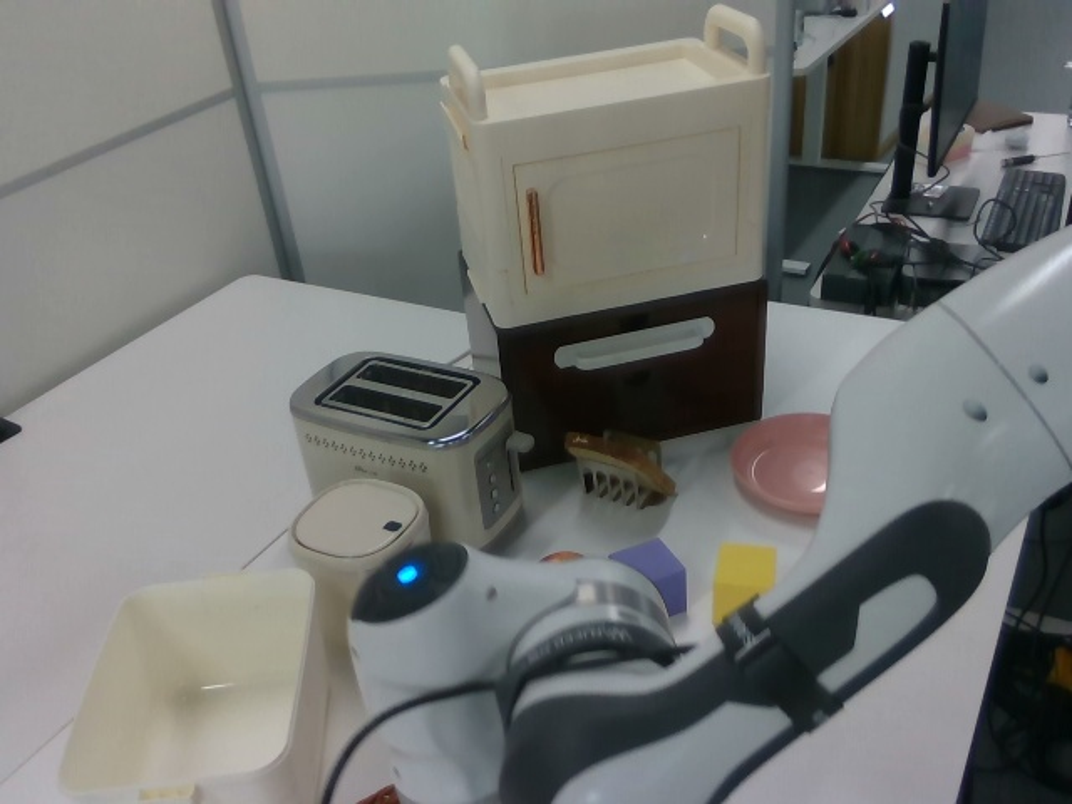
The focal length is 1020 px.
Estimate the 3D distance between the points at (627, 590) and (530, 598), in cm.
5.5
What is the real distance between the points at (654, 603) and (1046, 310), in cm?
24.7
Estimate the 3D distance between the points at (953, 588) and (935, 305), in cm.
14.0
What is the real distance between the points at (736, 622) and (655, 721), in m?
0.058
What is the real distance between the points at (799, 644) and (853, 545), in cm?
5.0
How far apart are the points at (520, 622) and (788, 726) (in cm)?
15.1
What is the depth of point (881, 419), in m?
0.480
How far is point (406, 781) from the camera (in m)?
0.572
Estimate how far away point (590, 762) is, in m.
0.455
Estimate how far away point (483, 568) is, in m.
0.545
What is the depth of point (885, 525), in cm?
45.1
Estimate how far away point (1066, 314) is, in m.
0.457
